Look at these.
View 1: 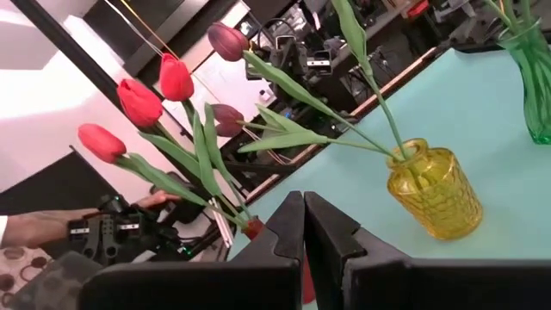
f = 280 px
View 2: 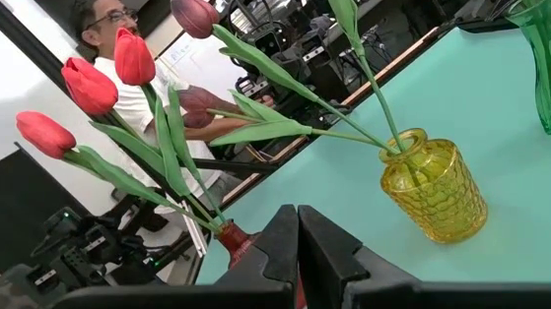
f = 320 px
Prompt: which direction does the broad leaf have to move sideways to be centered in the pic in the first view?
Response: right

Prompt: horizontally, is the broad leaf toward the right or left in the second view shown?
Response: left

